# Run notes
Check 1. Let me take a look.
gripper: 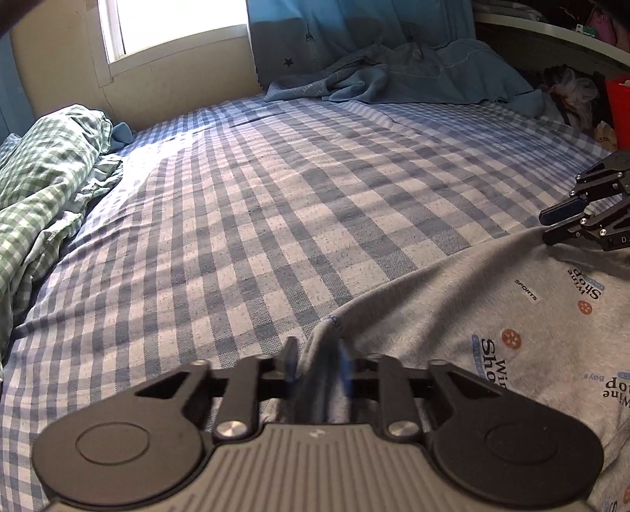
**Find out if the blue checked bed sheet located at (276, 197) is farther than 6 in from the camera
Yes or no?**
yes

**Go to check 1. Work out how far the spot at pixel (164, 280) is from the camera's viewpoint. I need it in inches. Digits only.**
9.6

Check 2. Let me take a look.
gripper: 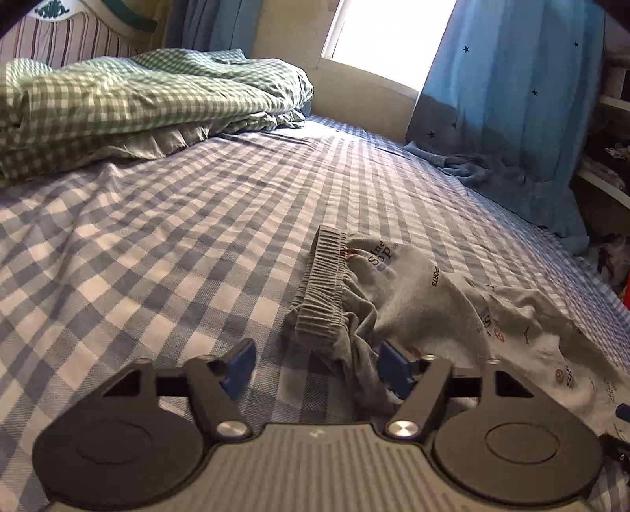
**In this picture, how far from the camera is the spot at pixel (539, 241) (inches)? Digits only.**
28.7

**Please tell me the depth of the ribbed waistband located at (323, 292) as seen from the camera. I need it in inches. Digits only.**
7.7

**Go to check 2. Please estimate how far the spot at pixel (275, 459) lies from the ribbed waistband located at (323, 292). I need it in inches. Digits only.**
5.9

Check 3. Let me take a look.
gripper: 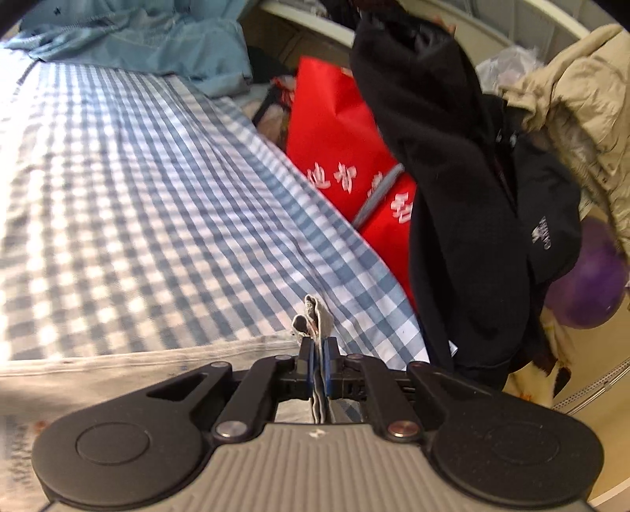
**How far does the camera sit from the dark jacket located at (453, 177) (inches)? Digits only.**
12.8

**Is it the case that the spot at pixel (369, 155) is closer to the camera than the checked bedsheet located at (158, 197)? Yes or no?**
no

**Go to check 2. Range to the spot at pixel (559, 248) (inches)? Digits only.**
29.3

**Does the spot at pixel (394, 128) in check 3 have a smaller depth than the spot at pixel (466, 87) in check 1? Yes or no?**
yes

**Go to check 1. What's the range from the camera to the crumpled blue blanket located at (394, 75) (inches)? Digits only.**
29.2

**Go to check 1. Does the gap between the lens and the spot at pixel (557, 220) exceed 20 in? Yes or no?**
no

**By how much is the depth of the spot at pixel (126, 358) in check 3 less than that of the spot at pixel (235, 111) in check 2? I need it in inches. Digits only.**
13.4

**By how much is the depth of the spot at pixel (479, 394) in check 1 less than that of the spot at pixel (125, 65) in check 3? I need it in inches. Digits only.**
17.7

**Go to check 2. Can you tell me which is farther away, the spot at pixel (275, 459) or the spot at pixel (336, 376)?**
spot at pixel (336, 376)

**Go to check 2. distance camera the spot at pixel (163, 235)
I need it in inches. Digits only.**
9.3

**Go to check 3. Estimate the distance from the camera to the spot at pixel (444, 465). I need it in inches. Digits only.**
1.9

